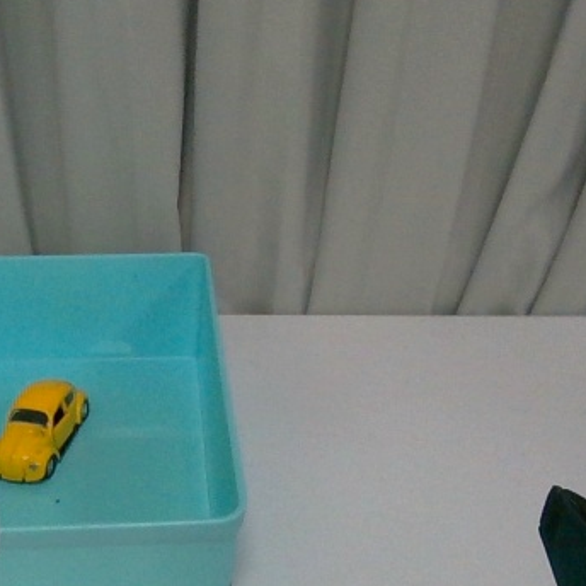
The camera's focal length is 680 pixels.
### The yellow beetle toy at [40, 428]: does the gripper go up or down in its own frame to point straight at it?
Down

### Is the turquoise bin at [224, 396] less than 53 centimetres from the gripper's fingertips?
Yes

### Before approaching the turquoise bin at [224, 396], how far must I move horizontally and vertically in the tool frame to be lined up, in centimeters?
0.7 centimetres to the right; 14.1 centimetres down

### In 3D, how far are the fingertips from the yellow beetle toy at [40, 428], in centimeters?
37.7 centimetres

